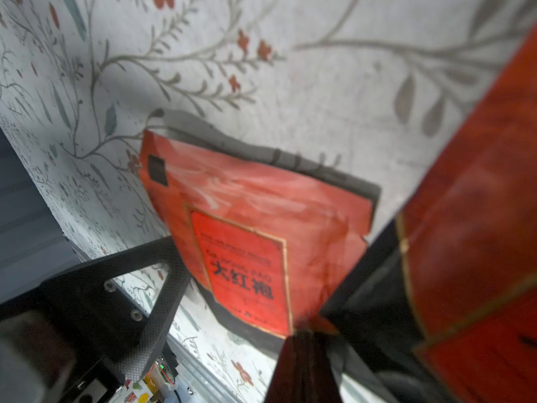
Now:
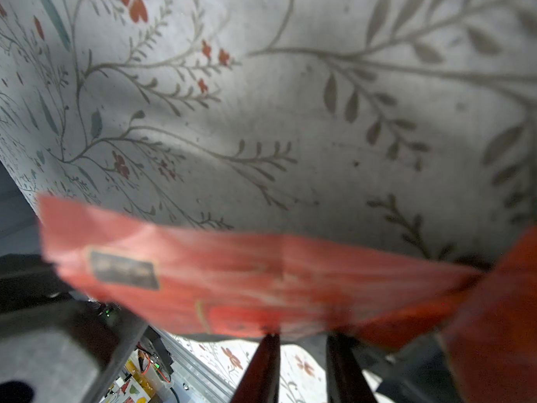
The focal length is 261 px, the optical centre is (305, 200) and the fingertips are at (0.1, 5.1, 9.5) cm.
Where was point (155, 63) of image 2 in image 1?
[179, 56]
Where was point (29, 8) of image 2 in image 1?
out of view
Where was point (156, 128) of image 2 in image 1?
[175, 129]
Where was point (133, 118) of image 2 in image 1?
[150, 116]
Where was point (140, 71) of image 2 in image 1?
[162, 64]
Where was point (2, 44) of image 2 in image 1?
[18, 33]
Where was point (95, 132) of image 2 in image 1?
[109, 129]
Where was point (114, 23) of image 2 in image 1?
[135, 10]
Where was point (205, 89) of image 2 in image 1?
[237, 87]
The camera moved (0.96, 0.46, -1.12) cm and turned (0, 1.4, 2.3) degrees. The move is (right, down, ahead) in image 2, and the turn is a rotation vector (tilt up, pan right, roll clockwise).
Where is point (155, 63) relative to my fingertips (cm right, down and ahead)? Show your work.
In image 1: (179, 56)
Lens distortion: small, but non-square pixels can throw off triangulation
Depth by eye ≈ 8.5 cm
Right of the camera ≈ -4.9 cm
Down from the camera ≈ -4.2 cm
Offset = (right, down, depth) - fingertips = (-4.9, -4.2, 8.5) - (0.1, 5.1, 9.5) = (-5.0, -9.3, -1.0) cm
Would closing now pinch that exact spot? no
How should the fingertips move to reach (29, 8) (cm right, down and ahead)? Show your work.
In image 1: out of view, so can't triangulate
Depth by eye ≈ 12.0 cm
Right of the camera ≈ -12.8 cm
Down from the camera ≈ -8.3 cm
Offset = (right, down, depth) - fingertips = (-12.8, -8.3, 12.0) - (0.1, 5.1, 9.5) = (-12.9, -13.4, 2.5) cm
Would closing now pinch that exact spot? no
